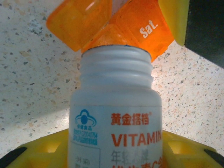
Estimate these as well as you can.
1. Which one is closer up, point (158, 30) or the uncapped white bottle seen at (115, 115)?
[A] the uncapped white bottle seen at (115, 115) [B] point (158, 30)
A
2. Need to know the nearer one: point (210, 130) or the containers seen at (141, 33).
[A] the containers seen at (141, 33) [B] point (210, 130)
A
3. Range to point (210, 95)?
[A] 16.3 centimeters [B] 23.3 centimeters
A
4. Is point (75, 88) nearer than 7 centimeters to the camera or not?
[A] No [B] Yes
A
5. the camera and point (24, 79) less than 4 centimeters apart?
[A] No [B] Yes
A
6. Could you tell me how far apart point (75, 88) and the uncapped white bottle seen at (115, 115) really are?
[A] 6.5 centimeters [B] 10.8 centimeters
A
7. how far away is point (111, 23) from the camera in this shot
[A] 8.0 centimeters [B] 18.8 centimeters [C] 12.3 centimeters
A
